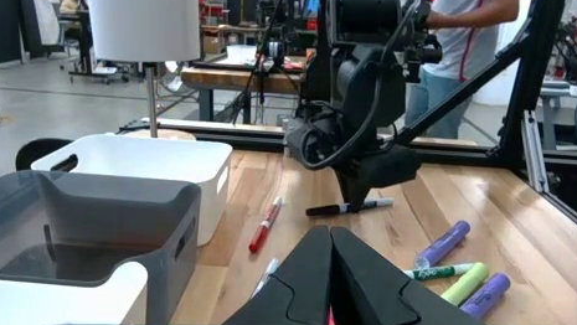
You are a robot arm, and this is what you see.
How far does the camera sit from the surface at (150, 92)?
I'd say 65.0 centimeters.

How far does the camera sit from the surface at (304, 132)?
I'd say 48.0 centimeters.

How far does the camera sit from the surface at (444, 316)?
I'd say 5.9 centimeters.

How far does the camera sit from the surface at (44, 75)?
I'd say 508.3 centimeters.

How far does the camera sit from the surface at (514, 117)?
I'd say 72.4 centimeters.

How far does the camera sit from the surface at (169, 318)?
I'd say 33.4 centimeters.

